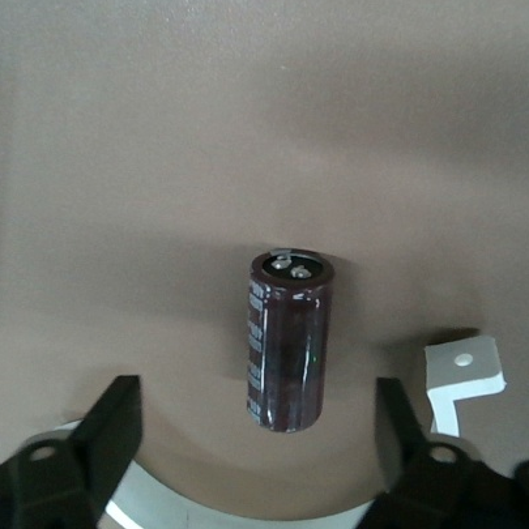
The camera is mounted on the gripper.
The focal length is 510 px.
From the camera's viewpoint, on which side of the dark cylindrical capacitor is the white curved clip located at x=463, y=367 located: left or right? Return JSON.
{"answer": "right"}
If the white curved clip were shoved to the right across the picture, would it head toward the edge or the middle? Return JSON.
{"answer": "the edge"}
